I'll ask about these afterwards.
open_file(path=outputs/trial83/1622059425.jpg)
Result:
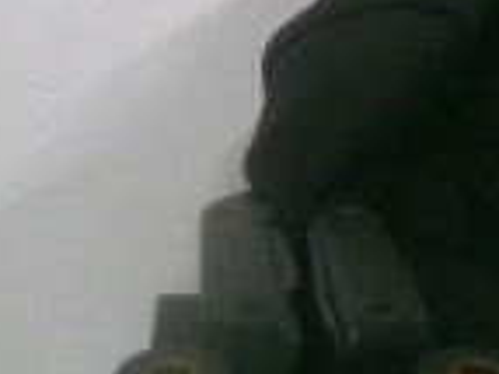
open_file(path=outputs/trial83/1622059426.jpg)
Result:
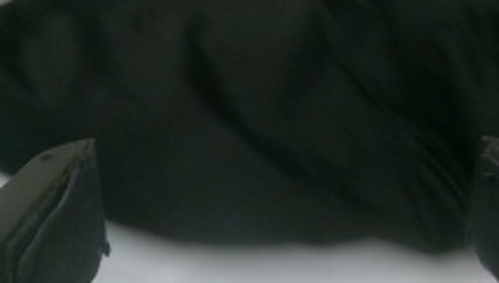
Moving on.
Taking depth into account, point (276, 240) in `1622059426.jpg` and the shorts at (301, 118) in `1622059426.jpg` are 54 millimeters apart.
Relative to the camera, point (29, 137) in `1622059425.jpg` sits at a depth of 165 millimeters.
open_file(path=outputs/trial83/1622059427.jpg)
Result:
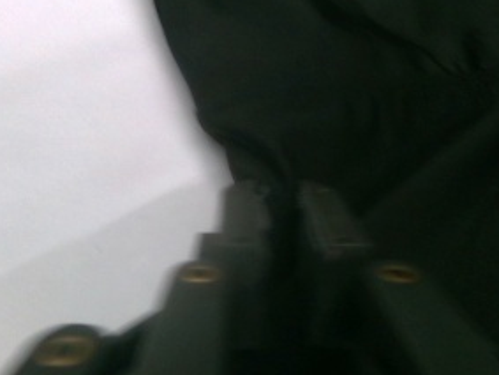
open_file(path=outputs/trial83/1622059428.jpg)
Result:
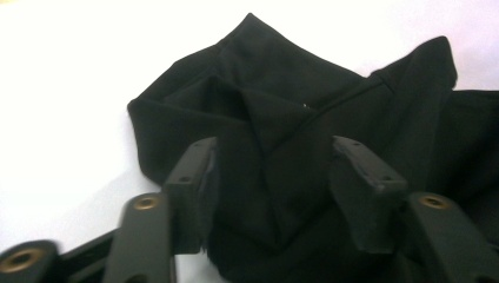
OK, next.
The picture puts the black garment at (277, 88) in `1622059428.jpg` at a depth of 195 millimeters.
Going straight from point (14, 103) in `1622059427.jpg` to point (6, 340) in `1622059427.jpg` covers 68 millimeters.
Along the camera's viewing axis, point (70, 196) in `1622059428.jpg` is 131 millimeters out.
